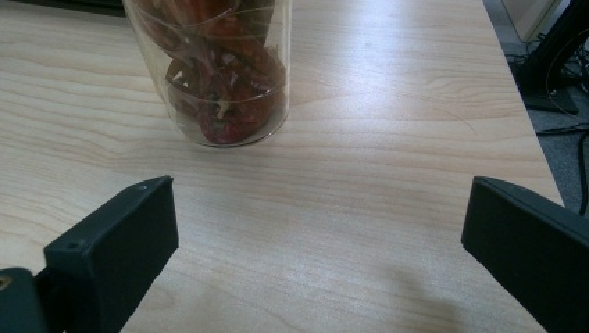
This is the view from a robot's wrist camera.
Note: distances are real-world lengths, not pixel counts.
Question: Tell me the distance between point (x=135, y=274) and point (x=32, y=254).
Answer: roughly 3.3 inches

Question: What's the distance from my viewpoint to point (x=77, y=207)?
Answer: roughly 5.1 inches

Question: Looking at this photo, what's the depth of point (x=482, y=139)?
Answer: roughly 6.2 inches

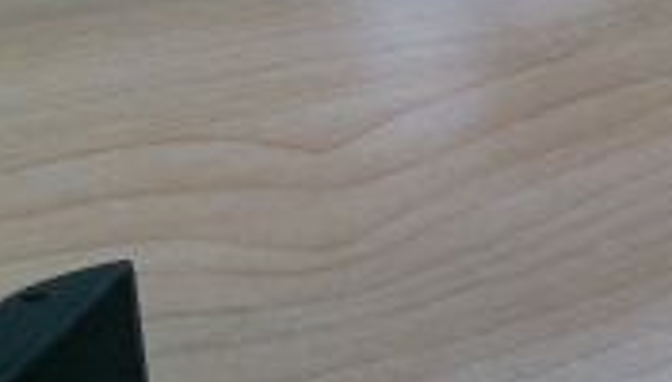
Question: Tell me the distance between point (x=223, y=93) and point (x=162, y=36).
Answer: roughly 1.1 inches

Question: What's the distance from my viewpoint to point (x=162, y=36)?
Answer: roughly 7.8 inches

Question: Looking at this photo, what's the depth of point (x=471, y=9)?
Answer: roughly 7.6 inches

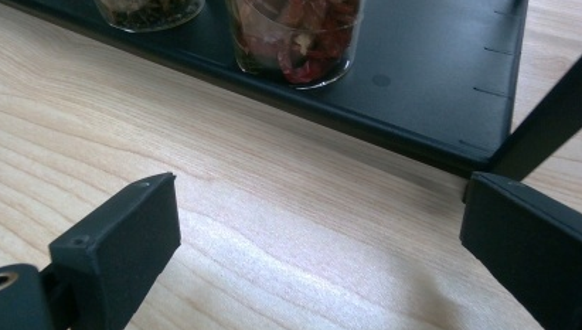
Question: Tell me the distance between point (x=368, y=122) and point (x=163, y=12).
Answer: roughly 5.4 inches

Question: What's the distance from my viewpoint to point (x=105, y=116)?
Answer: roughly 6.1 inches

Question: Looking at this photo, what's the depth of point (x=223, y=92)?
Answer: roughly 6.6 inches

